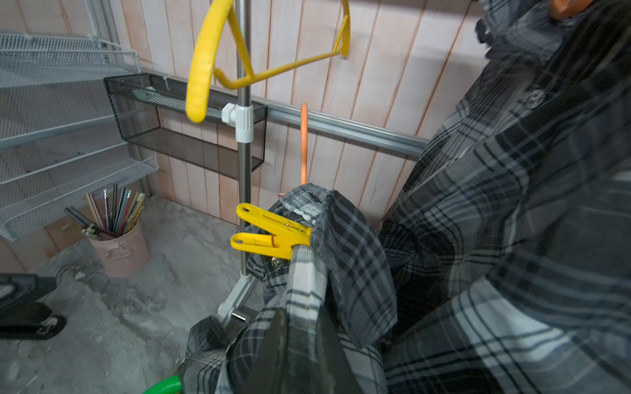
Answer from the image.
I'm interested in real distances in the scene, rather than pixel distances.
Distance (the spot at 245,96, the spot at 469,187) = 11 inches.
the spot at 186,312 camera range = 19 inches.
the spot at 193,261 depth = 24 inches.
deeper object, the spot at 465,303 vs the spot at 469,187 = The spot at 469,187.
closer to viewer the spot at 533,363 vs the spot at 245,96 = The spot at 533,363.
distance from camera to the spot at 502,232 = 7 inches.
